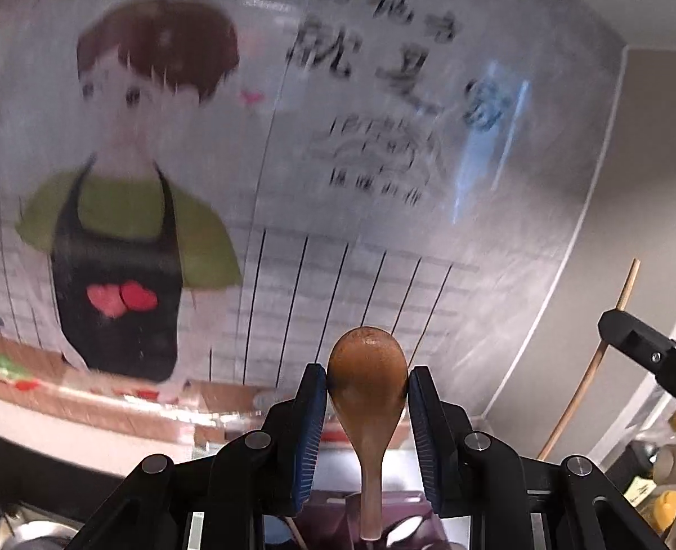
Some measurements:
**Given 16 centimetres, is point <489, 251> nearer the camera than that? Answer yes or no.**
No.

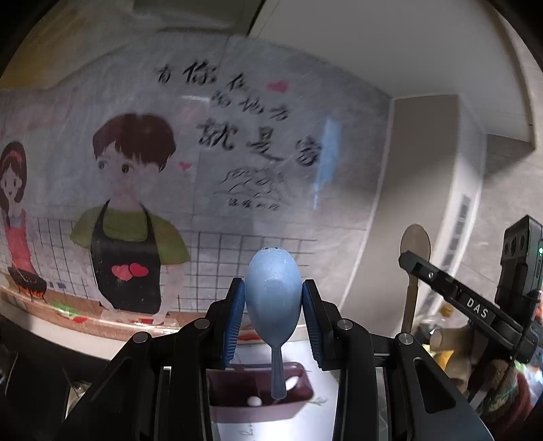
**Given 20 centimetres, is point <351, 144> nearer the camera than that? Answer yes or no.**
No.

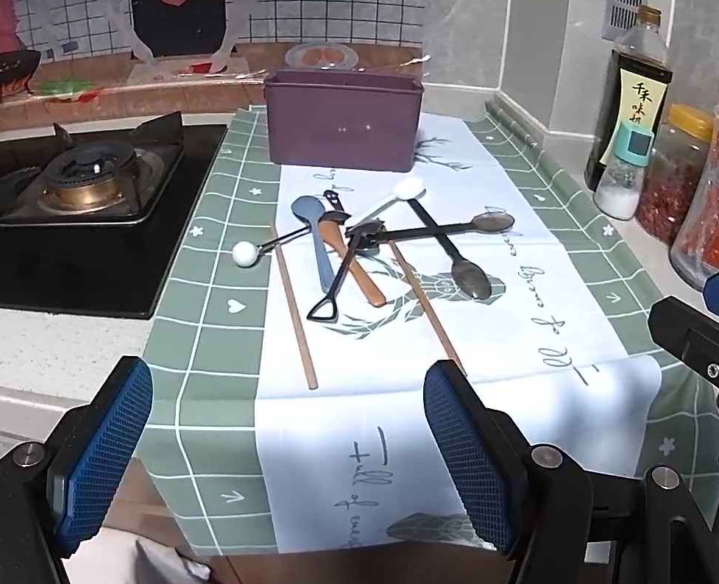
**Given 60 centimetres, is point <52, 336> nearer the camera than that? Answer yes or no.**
Yes.

